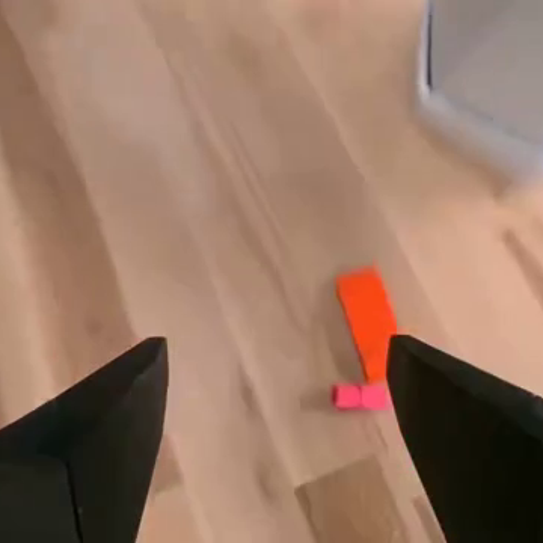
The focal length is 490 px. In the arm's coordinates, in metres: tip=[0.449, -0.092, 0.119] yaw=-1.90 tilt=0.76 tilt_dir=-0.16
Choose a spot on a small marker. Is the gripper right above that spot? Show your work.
Small marker: pixel (367, 335)
Spot straight below the gripper: (300, 411)
Offset right in the image ≈ 0.032 m
Offset up in the image ≈ 0.034 m
Image right, in the arm's axes = (cos(yaw), sin(yaw)) = (cos(-1.90), sin(-1.90)) = (-0.323, -0.946)
Image up, in the arm's axes = (-sin(yaw), cos(yaw)) = (0.946, -0.323)
Move = offset right × image right + offset up × image up = 0.032 × (-0.323, -0.946) + 0.034 × (0.946, -0.323) = (0.022, -0.041) m
Target = tip + move = (0.449, -0.092) + (0.022, -0.041) = (0.471, -0.133) m
Length of the move = √(0.022² + (-0.041)²) = 0.047 m
Lined up (within 0.02 m)? 0.047 ≥ 0.02, so no
